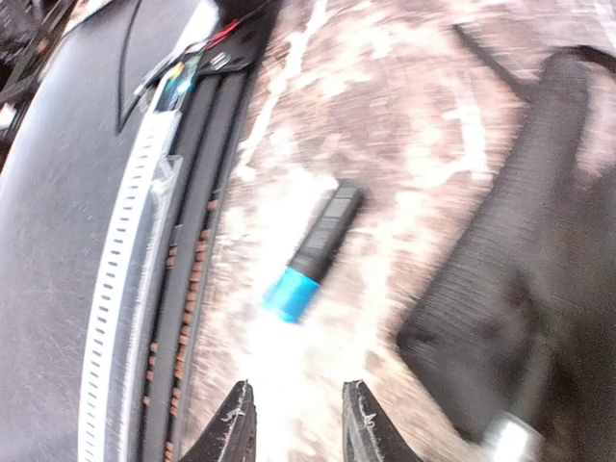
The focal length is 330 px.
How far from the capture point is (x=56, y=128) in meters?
0.386

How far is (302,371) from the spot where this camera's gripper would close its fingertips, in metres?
0.124

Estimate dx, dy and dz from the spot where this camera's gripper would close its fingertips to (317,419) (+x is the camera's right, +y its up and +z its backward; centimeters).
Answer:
(1.2, -7.5, -10.4)

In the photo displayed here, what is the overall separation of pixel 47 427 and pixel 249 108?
0.415 metres

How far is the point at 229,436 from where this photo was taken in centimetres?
6.5

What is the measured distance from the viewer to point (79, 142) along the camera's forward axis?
350 millimetres

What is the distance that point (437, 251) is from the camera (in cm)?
20.7

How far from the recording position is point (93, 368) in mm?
254

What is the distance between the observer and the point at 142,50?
368 millimetres

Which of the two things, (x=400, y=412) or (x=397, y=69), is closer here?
(x=400, y=412)

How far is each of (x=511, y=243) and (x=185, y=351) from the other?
0.810ft

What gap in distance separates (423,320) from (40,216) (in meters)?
0.445

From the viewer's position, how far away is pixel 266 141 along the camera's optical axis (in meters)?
0.269

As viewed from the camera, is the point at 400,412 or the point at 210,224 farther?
the point at 210,224

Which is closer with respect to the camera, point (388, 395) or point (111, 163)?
point (388, 395)

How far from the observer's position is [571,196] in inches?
6.91

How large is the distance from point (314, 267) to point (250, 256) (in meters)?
0.053

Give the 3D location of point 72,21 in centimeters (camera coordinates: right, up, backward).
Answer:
(-48.2, 44.6, -48.7)

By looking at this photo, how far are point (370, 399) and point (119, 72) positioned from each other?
1.531 feet

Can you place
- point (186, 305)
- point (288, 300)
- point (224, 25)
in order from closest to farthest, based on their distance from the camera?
point (288, 300) < point (186, 305) < point (224, 25)

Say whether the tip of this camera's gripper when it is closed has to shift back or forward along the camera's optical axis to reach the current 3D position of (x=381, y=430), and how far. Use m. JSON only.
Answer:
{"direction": "back", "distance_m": 0.028}

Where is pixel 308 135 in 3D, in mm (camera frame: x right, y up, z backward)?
(7, 78, -259)

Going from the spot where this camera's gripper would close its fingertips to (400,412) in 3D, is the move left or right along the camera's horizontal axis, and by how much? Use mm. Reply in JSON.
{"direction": "right", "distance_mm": 65}

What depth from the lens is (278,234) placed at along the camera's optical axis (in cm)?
24.2

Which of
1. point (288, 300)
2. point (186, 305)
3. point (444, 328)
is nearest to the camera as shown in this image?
point (444, 328)

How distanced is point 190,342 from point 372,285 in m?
0.146

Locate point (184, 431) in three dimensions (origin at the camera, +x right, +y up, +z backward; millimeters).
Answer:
(-92, -159, -219)
